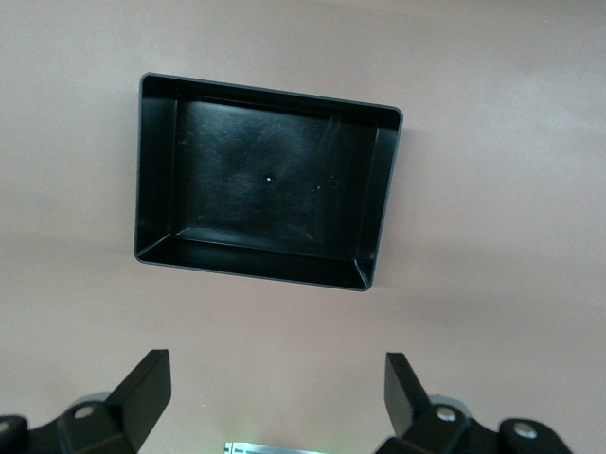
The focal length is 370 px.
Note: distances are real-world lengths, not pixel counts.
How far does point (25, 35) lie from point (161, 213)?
31.6 cm

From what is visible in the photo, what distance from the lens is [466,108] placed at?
0.539 meters

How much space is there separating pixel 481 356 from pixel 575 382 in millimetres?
178

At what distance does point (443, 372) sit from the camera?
0.635 meters

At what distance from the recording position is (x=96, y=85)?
1.768ft

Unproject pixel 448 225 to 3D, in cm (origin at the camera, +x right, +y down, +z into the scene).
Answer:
(22.6, -0.5, 57.9)

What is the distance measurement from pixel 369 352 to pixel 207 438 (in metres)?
0.342

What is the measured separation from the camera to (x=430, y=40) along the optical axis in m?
0.519

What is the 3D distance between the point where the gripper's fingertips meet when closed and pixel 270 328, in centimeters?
47.4

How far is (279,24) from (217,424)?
0.677 m

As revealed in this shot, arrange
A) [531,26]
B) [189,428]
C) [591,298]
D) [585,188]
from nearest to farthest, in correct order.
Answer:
[531,26] → [585,188] → [591,298] → [189,428]

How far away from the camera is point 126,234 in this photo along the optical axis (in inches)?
23.22

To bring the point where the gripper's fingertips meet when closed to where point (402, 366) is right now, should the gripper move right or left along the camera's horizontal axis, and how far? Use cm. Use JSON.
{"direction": "right", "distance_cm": 4.6}

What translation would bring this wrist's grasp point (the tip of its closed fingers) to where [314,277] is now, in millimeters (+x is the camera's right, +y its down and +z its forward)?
(24, 11, 364)

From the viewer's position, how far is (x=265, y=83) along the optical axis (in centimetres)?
53.7

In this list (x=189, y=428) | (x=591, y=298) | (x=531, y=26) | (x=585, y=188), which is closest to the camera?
(x=531, y=26)

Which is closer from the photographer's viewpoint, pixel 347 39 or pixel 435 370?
pixel 347 39

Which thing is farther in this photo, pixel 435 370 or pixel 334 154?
pixel 435 370

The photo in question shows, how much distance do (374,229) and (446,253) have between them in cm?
14.5

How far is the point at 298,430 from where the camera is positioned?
665mm

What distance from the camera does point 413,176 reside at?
22.17 inches

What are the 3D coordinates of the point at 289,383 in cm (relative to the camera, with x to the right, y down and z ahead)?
(-2.8, 27.4, 64.4)

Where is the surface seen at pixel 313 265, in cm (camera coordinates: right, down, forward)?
(1.3, 5.7, 56.8)

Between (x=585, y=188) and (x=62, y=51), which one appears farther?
(x=585, y=188)

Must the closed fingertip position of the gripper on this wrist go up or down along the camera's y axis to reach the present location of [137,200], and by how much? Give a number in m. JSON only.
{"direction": "up", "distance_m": 0.097}

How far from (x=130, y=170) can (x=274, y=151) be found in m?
0.227

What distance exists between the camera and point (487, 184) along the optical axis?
22.19 inches
